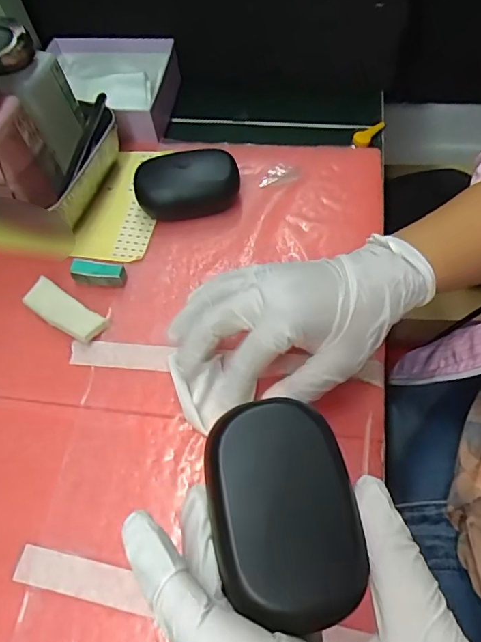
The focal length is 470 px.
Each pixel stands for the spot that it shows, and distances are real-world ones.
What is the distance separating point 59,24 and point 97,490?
1.860 feet

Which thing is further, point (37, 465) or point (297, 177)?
point (297, 177)

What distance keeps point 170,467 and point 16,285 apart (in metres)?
0.192

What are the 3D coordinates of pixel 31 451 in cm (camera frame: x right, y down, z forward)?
(-13.8, 8.6, 30.8)

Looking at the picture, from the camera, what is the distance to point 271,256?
374 millimetres

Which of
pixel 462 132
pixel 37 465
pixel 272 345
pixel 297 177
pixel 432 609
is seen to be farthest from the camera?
pixel 462 132

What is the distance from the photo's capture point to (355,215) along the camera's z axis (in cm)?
38.8

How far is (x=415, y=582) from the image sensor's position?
0.525 feet

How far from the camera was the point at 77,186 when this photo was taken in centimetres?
36.3

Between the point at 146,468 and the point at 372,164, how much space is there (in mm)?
319

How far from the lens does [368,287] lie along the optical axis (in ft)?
0.927

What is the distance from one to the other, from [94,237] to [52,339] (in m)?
0.095

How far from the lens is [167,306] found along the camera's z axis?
1.162 ft

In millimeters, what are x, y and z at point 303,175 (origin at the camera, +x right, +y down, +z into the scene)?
(56, -128, 412)

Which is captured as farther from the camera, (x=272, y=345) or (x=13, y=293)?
(x=13, y=293)

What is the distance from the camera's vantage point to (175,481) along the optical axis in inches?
11.58

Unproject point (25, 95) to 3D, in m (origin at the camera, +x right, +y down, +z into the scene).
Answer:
(-0.156, -0.164, 0.339)

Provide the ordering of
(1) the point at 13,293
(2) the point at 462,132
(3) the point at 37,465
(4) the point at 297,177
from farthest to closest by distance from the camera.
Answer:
(2) the point at 462,132
(4) the point at 297,177
(1) the point at 13,293
(3) the point at 37,465

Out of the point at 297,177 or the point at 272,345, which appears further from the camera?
the point at 297,177

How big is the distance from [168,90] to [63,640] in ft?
1.557

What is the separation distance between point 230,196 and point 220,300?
13.7 cm

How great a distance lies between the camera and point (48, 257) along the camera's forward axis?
0.377 metres

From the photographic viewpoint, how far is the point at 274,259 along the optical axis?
1.223ft
